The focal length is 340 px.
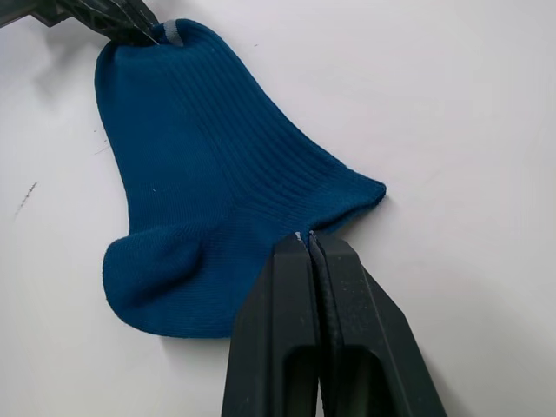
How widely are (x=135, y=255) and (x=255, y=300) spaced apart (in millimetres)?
67

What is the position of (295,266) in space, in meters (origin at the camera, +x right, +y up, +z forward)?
(0.004, -0.012, 0.072)

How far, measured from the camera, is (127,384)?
0.355ft

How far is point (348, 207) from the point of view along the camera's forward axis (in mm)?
118

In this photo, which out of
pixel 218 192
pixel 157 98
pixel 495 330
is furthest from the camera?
pixel 157 98

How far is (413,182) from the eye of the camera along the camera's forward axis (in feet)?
0.413

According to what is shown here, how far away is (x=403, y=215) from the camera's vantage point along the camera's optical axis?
12.0 centimetres

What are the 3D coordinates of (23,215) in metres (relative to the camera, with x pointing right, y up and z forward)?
(-0.121, -0.004, 0.159)

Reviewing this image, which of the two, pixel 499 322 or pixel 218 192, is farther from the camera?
pixel 218 192

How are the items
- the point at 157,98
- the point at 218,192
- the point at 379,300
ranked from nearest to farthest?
the point at 379,300 < the point at 218,192 < the point at 157,98

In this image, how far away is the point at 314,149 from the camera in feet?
0.437

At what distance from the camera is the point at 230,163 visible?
14.0cm

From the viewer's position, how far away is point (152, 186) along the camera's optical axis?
0.473ft

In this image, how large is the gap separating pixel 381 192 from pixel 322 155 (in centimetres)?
2.6

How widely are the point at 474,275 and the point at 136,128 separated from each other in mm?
156

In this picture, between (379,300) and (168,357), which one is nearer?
(379,300)

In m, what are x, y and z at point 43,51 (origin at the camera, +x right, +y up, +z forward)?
(-0.168, 0.111, 0.240)

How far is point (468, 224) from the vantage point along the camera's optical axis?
0.115 m

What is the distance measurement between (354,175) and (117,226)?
3.87 inches

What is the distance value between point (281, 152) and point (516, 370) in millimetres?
102

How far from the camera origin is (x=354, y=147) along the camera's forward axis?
5.47 inches

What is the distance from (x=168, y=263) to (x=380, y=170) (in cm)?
8.5

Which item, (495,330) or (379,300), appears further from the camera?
(495,330)
